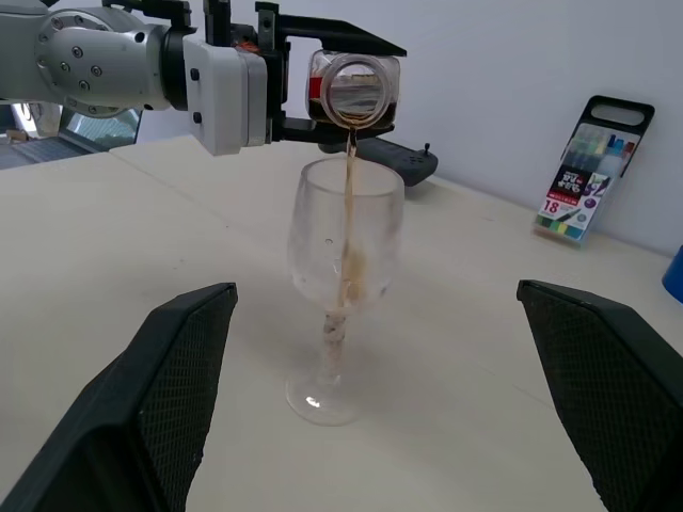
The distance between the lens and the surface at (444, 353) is 0.36 meters.
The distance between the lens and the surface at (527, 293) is 0.10 meters.
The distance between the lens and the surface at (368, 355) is 0.35 meters.
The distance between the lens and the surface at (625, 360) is 0.07 meters.
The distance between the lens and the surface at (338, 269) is 0.23 meters.
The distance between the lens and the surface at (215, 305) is 0.09 meters.
